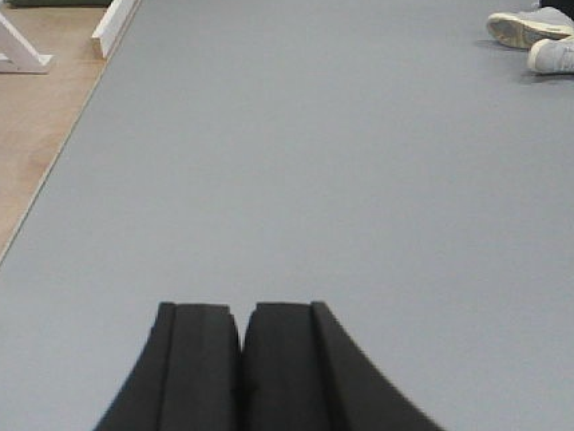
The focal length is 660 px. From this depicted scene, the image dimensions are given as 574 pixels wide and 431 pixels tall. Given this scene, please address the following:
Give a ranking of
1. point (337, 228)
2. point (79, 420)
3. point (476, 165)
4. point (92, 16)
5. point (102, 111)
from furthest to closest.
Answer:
point (92, 16), point (102, 111), point (476, 165), point (337, 228), point (79, 420)

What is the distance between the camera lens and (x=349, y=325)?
125.7cm

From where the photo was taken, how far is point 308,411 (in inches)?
4.53

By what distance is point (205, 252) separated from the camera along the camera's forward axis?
1460 mm

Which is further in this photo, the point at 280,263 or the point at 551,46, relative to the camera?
the point at 551,46

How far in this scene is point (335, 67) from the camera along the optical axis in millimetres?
2163

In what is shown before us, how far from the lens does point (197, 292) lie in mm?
1356

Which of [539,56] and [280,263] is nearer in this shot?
[280,263]

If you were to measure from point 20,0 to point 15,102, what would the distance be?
766 millimetres

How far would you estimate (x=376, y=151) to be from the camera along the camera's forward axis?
177.9 cm

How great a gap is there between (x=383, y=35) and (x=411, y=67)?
26.5cm

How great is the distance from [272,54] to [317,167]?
26.74 inches

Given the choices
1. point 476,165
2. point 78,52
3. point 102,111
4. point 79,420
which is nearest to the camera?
point 79,420

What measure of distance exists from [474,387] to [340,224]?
0.479m

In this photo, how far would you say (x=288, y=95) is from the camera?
2.010 metres

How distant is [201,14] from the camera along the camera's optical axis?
8.206 feet

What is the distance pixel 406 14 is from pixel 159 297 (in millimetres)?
1662

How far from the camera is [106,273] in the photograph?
1.400 metres

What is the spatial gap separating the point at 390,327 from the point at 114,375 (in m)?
0.524

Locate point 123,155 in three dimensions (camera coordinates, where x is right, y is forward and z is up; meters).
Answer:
(-0.436, 1.742, 0.159)

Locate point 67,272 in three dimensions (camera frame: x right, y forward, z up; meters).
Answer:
(-0.468, 1.399, -0.122)

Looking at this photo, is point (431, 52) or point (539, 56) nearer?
point (539, 56)

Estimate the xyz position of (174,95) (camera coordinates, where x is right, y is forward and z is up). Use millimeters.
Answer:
(-345, 2001, 368)
